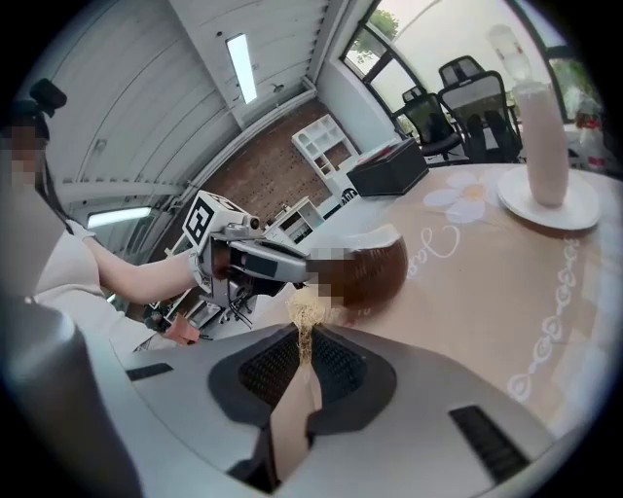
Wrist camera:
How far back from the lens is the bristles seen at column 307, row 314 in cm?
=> 10.6 cm
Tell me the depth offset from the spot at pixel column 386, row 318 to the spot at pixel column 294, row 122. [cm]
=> 243.1 cm
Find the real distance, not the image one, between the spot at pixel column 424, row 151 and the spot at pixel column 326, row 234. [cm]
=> 192.4 cm
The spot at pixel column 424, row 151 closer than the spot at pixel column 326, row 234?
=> no
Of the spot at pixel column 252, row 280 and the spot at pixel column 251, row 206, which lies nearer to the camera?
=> the spot at pixel column 252, row 280
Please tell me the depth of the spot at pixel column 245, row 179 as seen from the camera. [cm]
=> 283.3 cm
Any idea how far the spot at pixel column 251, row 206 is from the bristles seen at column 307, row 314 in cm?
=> 336.0 cm
